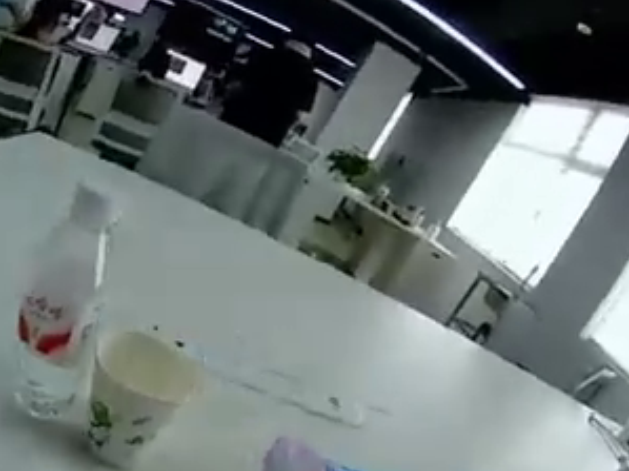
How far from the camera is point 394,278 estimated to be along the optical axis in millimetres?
3482

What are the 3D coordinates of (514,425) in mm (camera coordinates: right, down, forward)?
(402, 362, 759)

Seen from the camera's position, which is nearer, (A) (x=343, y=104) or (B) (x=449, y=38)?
(B) (x=449, y=38)

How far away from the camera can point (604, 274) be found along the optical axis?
8.046 ft

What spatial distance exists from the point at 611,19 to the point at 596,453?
3098 millimetres

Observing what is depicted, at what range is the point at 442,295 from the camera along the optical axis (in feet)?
11.69

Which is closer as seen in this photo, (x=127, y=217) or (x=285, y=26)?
(x=127, y=217)

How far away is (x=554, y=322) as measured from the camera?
2652 millimetres

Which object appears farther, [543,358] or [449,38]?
[449,38]

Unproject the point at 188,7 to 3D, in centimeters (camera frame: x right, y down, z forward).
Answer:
(-93.0, -178.2, 297.8)

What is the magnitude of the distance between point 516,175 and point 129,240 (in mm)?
3991

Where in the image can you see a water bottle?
(55, 326)

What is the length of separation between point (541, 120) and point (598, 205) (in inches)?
60.26

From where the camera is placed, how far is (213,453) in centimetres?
33.1

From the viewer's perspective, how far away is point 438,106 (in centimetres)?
614.8

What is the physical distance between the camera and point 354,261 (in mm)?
4205

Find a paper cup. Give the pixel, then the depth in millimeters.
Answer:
(133, 398), 242 millimeters

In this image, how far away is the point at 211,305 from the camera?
0.58m

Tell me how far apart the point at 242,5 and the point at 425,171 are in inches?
128.93
